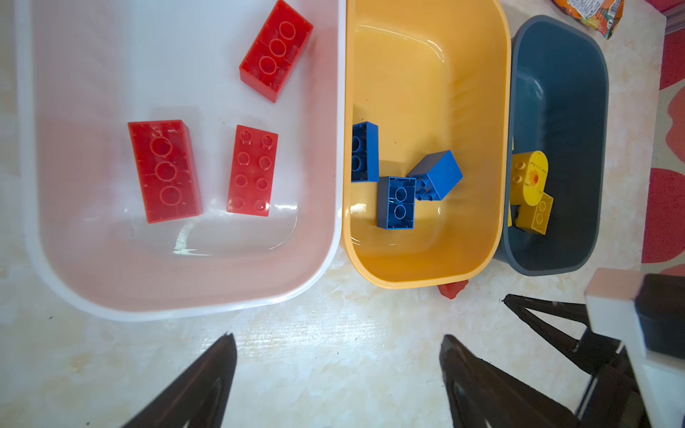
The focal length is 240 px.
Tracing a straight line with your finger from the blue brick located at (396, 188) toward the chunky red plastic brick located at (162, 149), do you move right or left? left
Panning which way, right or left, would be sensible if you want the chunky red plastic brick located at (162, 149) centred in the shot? left
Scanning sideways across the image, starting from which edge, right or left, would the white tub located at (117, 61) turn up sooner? left
